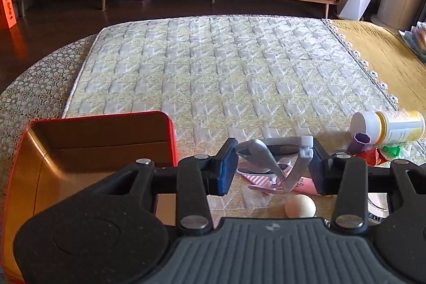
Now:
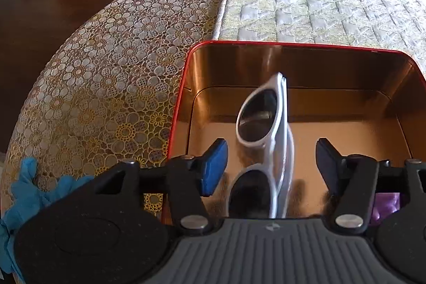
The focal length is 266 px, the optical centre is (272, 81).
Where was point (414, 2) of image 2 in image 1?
[254, 44]
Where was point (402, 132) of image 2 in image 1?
hidden
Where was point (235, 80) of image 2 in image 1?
[62, 143]
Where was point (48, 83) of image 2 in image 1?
out of view
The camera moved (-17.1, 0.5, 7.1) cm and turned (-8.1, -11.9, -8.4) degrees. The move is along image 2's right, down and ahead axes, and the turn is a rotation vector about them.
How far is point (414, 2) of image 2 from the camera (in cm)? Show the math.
Same point in image 1: (254, 44)
Lens distortion: too large to triangulate
Depth: about 41.0 cm
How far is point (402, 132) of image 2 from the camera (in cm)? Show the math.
Same point in image 1: hidden, so can't triangulate
Depth: about 21.6 cm
